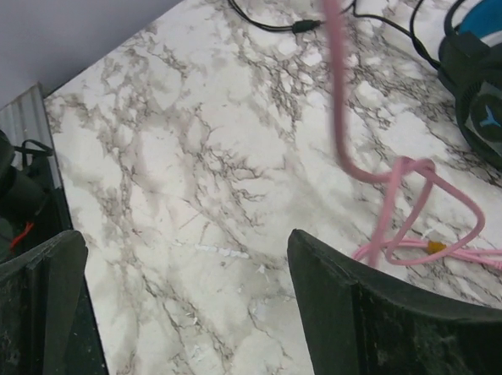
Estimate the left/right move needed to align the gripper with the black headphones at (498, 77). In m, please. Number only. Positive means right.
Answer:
0.210
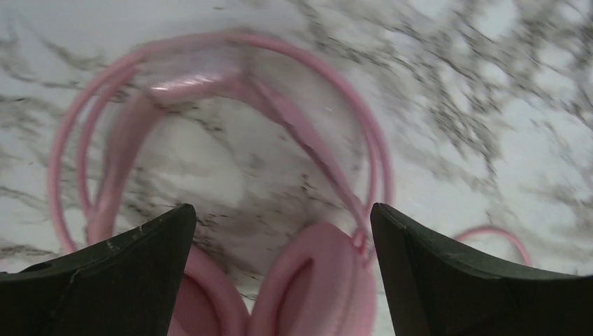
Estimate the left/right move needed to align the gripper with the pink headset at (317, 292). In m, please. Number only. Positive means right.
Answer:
0.017
